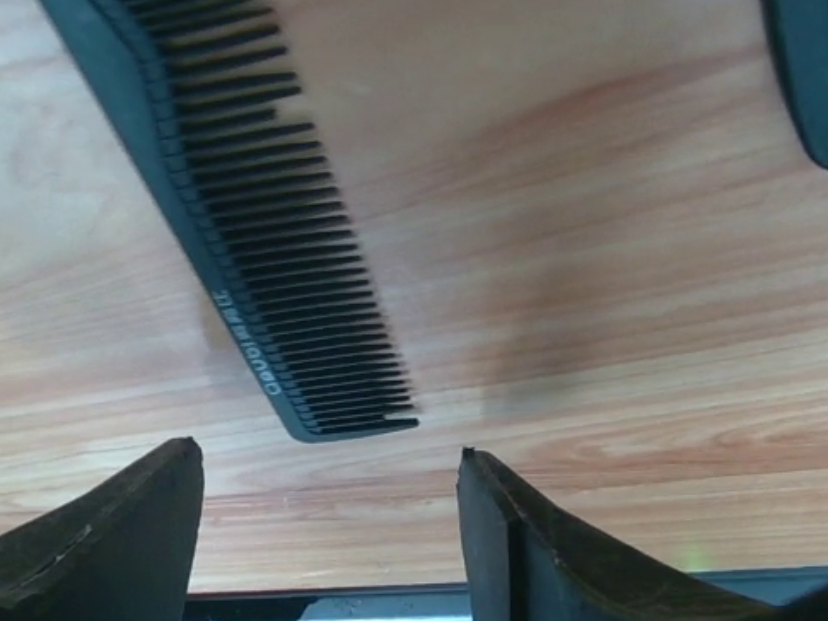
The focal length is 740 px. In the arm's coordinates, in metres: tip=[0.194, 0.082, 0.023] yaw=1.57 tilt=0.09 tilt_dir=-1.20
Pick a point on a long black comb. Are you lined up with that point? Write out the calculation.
Long black comb: at (164, 23)
Where the gripper would land: (333, 406)
Offset right in the image ~ -0.017 m
Offset up in the image ~ 0.084 m
Image right, in the arm's axes = (cos(yaw), sin(yaw)) = (cos(1.57), sin(1.57)) = (0.001, 1.000)
Image up, in the arm's axes = (-sin(yaw), cos(yaw)) = (-1.000, 0.001)
Move = offset right * image right + offset up * image up = -0.017 * (0.001, 1.000) + 0.084 * (-1.000, 0.001) = (-0.084, -0.017) m
Goal = tip + move = (0.194, 0.082) + (-0.084, -0.017) = (0.110, 0.065) m
Length of the move = sqrt((-0.084)**2 + (-0.017)**2) = 0.086 m
Lined up (within 0.02 m)? 0.086 >= 0.02, so no
